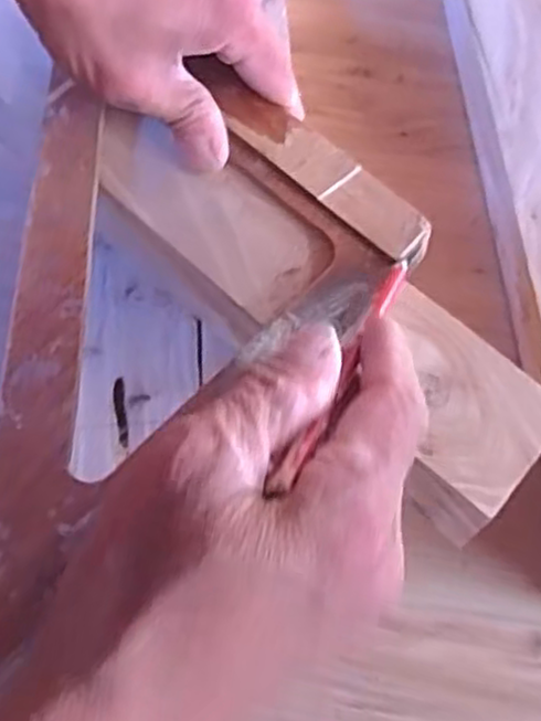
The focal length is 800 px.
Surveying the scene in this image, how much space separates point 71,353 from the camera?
0.325 meters

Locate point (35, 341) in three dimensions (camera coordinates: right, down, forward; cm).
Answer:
(-9.1, -0.9, 32.5)

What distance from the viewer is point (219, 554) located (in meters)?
0.204

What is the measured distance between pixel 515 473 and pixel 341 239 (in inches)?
4.82

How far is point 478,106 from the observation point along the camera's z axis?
48.0 cm

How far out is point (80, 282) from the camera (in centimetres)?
33.6

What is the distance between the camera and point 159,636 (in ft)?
0.677

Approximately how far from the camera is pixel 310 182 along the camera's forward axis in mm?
355

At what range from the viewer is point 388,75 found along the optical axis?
1.778 feet

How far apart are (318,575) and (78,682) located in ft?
0.202

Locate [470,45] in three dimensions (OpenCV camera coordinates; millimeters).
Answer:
(130, -205, 487)

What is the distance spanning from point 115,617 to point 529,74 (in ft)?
1.336

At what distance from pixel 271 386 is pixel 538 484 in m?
0.247

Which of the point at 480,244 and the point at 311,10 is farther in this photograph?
the point at 311,10

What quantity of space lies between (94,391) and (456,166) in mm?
280

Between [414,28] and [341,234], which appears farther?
[414,28]

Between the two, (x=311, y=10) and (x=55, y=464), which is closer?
(x=55, y=464)

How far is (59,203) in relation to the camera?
350mm

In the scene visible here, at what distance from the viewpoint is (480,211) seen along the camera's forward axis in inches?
19.63

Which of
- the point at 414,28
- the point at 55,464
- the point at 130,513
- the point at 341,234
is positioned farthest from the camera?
the point at 414,28

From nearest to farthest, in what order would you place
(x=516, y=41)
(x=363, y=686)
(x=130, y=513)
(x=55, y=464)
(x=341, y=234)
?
(x=130, y=513), (x=55, y=464), (x=341, y=234), (x=363, y=686), (x=516, y=41)

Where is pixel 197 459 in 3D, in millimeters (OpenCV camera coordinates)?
(-18, 25, 214)

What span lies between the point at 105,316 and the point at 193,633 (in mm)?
227
